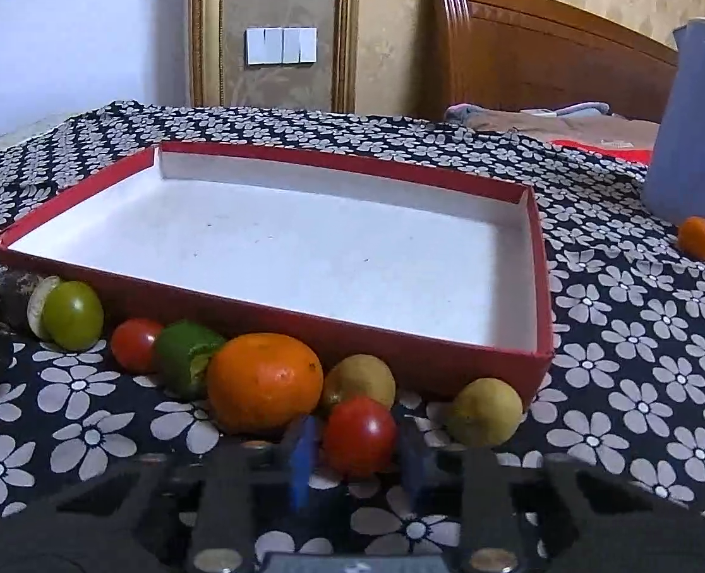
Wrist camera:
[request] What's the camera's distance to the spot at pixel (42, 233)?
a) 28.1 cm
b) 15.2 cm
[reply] a) 28.1 cm
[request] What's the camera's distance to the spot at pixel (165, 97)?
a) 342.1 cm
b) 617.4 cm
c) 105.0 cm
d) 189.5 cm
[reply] c) 105.0 cm
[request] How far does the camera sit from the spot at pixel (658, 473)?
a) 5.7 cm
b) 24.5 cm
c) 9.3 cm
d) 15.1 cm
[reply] d) 15.1 cm
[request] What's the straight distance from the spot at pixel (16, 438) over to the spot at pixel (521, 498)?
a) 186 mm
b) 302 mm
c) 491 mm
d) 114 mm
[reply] a) 186 mm
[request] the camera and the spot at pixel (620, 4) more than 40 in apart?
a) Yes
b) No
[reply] a) Yes
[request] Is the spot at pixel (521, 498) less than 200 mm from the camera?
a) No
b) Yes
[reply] b) Yes
